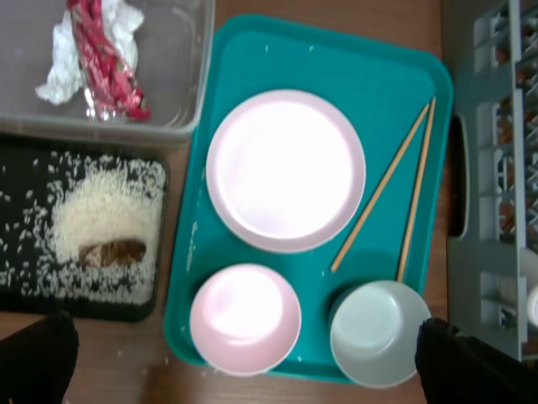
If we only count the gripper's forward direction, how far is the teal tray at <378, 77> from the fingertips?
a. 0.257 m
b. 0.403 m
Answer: b
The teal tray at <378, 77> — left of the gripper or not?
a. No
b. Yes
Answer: a
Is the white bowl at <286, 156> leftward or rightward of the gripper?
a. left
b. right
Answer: b
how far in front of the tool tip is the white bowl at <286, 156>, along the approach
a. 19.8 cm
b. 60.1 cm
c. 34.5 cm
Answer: c
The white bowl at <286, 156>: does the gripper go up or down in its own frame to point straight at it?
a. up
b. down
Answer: b
